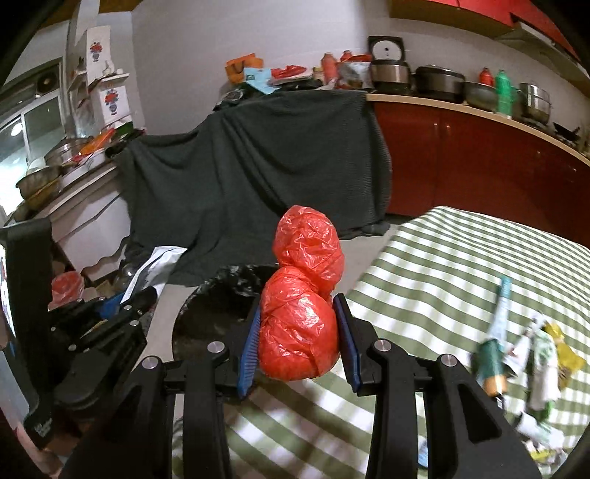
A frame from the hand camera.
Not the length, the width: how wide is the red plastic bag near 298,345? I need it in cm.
Something like 3.4 centimeters.
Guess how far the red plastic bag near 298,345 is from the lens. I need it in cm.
Roughly 8.9 centimeters from the viewpoint.
